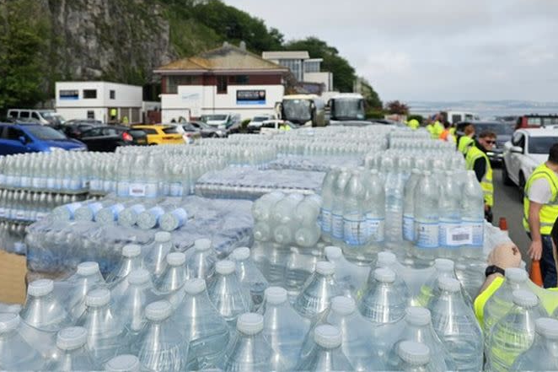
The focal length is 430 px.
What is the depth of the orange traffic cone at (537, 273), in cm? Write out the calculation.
Opposite edges: (533, 260), (537, 285)
True size ≈ 30.2 cm
Size in pixels = √((537 − 533)² + (285 − 260)²) = 25 px
Distance from the camera = focal length × true size ÷ size in pixels = 430 × 30.2 ÷ 25 = 519.4 cm
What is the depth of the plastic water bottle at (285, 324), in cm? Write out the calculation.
Opposite edges: (280, 286), (291, 370)
True size ≈ 33.5 cm
Size in pixels = √((291 − 280)² + (370 − 286)²) = 85 px
Distance from the camera = focal length × true size ÷ size in pixels = 430 × 33.5 ÷ 85 = 169.5 cm
